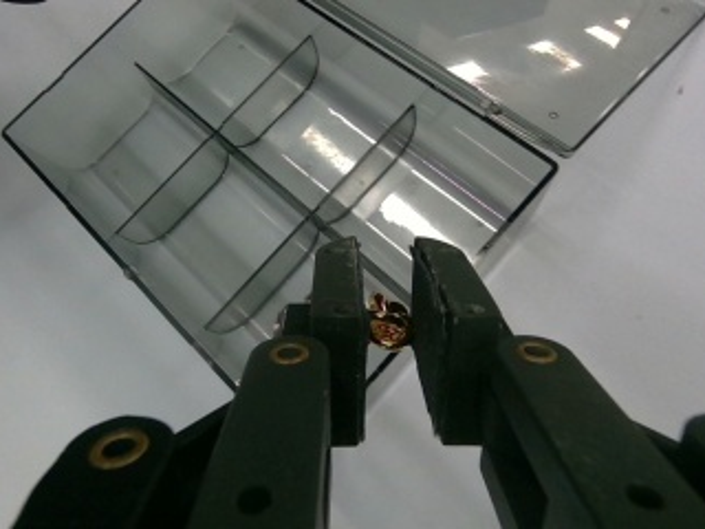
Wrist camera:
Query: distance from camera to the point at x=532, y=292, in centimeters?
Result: 18.5 cm.
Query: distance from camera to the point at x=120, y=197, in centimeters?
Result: 22.9 cm.
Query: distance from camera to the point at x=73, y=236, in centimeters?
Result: 23.2 cm.
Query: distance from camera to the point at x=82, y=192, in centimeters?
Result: 23.3 cm.
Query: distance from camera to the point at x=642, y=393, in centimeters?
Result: 16.8 cm.
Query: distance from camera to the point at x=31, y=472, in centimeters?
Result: 20.4 cm.
